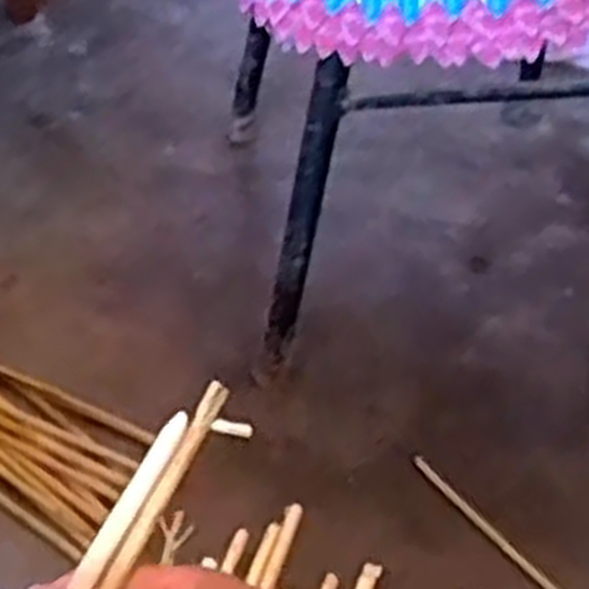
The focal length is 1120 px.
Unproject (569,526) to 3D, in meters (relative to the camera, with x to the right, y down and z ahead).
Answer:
(0.219, 0.185, 0.889)

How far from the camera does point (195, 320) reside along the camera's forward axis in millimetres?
1051

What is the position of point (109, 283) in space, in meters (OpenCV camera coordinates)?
(-0.175, -0.010, 1.054)

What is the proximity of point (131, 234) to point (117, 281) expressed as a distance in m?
0.05

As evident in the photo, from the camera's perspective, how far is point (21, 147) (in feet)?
3.98

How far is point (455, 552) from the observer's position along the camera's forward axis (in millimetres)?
897

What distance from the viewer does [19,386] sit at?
0.96 metres

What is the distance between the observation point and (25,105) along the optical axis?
1.27 m

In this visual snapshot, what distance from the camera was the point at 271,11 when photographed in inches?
29.37

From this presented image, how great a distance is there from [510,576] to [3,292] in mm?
529

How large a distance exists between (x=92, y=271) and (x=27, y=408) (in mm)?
166

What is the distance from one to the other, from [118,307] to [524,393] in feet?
1.26

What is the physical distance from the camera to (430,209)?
1.20m

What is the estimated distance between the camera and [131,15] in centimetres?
133.0

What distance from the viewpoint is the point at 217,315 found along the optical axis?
1052 millimetres

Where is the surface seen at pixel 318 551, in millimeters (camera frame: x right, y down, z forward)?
(20, 212, 918)
